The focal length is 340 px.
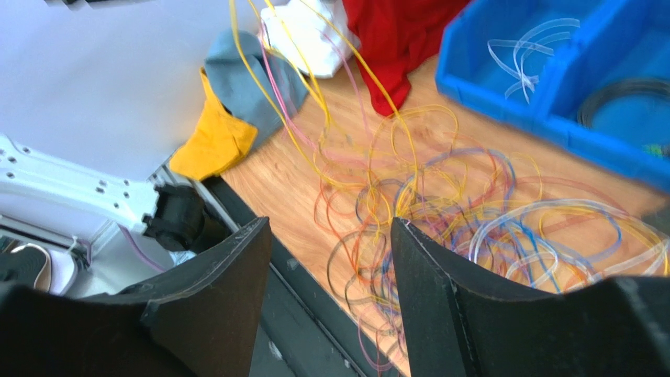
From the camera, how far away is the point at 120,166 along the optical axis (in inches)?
28.31

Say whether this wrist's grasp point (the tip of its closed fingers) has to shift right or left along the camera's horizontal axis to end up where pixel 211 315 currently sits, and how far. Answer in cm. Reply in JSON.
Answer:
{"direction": "left", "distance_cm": 2.7}

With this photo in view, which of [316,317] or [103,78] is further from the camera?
[103,78]

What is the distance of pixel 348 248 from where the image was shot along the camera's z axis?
48.3 cm

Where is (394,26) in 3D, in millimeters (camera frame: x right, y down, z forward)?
(95, -240, 500)

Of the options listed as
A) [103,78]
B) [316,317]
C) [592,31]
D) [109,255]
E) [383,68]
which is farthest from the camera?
[109,255]

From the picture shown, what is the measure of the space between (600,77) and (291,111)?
19.02 inches

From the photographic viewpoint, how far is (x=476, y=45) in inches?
19.27

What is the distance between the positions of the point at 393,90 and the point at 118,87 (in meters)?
0.52

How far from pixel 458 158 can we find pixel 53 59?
67.9 centimetres

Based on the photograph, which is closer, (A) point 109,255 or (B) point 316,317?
(B) point 316,317

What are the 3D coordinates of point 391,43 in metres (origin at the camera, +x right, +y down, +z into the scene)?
(0.095, -0.225, 0.527)

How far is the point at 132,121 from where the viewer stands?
2.263 feet

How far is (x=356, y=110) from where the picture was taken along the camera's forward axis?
1.989 ft

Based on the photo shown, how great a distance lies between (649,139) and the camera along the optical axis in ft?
1.26

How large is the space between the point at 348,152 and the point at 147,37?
1.461ft

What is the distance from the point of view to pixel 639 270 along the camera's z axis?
33.5 centimetres

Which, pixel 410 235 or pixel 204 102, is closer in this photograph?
pixel 410 235

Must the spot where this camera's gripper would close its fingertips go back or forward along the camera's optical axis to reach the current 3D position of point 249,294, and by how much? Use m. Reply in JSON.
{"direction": "back", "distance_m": 0.037}

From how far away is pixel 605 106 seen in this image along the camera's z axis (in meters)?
0.42

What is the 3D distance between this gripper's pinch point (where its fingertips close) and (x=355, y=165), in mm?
407

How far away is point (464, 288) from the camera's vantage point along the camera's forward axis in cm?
7.1

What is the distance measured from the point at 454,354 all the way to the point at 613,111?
0.49 m

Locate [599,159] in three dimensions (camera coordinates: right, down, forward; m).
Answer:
(0.298, -0.031, 0.371)

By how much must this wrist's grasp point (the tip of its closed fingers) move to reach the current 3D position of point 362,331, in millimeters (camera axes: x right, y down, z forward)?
(41, 165, 274)

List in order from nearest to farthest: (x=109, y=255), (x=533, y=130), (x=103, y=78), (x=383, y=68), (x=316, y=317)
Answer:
(x=533, y=130) → (x=316, y=317) → (x=383, y=68) → (x=103, y=78) → (x=109, y=255)

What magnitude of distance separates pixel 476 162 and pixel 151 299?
469 millimetres
